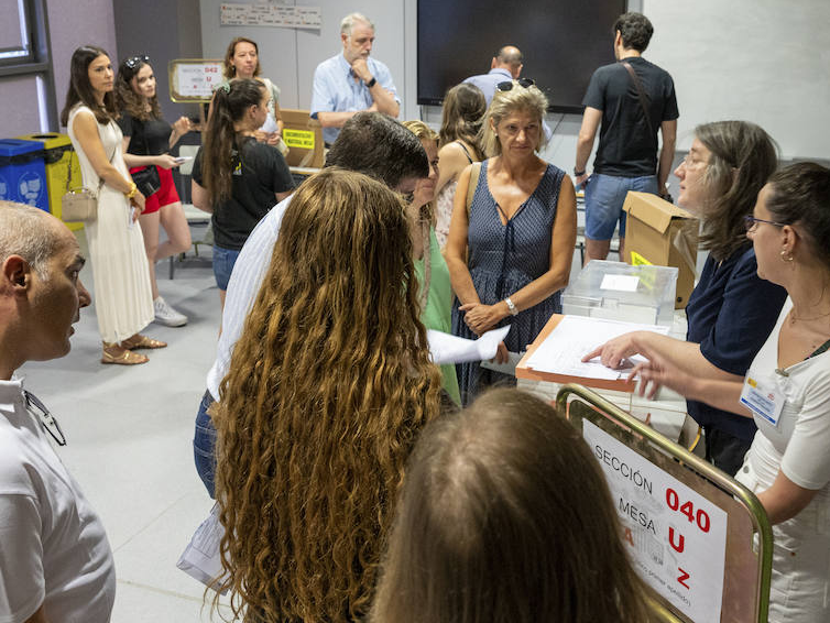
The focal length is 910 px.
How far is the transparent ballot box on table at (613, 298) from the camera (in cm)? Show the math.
Endpoints: (565, 289), (675, 302)
True size: about 32.1 cm
Apparent size = sqrt((675 - 565)^2 + (302 - 289)^2) = 111 px
Depth = focal length * true size / apparent size = 910 * 32.1 / 111 = 263.2 cm
